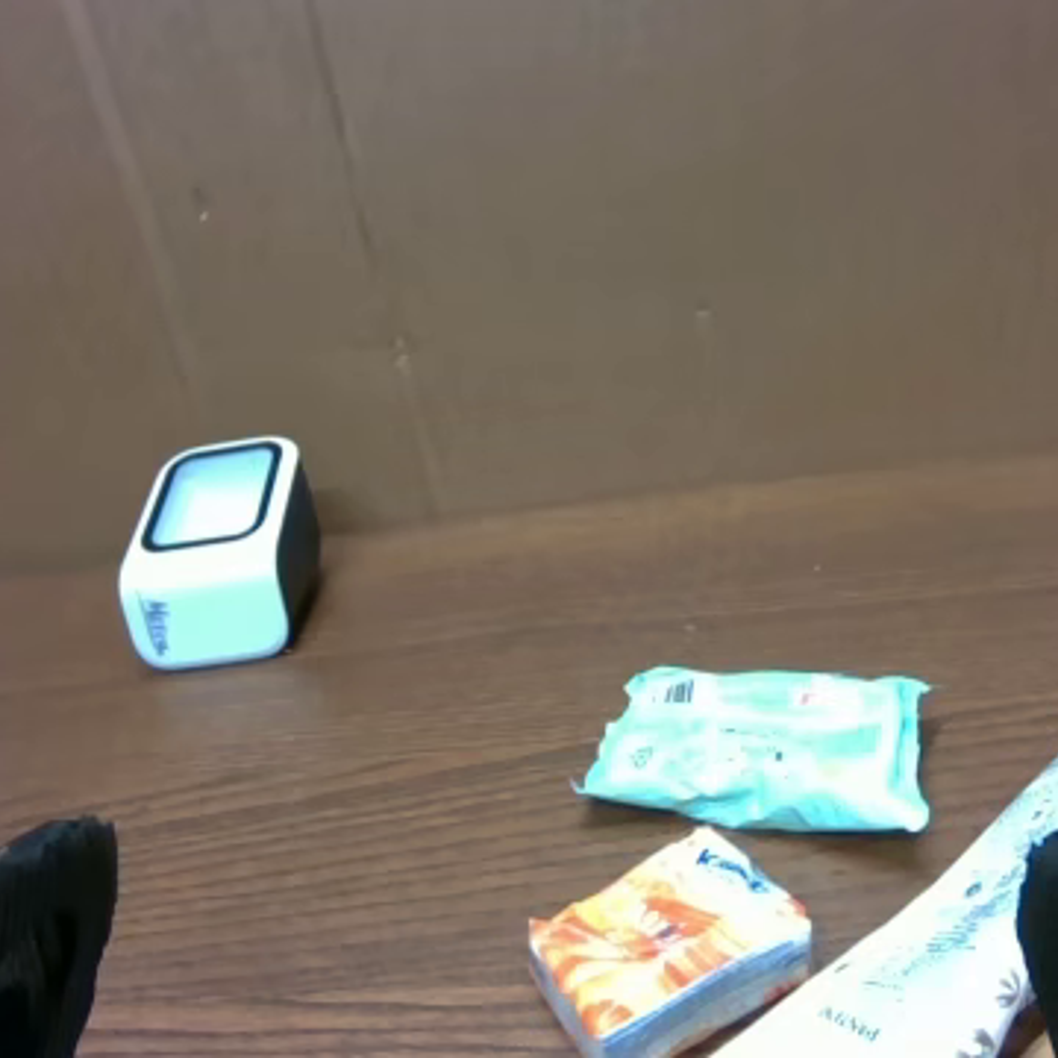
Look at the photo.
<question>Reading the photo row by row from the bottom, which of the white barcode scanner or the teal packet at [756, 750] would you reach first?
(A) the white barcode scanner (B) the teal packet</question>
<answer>B</answer>
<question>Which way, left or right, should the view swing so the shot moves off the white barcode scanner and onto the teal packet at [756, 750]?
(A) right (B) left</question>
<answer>A</answer>
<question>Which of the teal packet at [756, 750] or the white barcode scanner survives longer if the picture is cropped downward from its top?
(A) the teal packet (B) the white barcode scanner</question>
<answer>A</answer>
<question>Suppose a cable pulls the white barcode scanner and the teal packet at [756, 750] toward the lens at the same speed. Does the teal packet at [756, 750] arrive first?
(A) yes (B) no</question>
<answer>A</answer>
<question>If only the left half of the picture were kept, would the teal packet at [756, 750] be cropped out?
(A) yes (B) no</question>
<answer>A</answer>
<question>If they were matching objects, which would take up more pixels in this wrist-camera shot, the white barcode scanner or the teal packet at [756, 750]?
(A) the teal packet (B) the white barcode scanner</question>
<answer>A</answer>
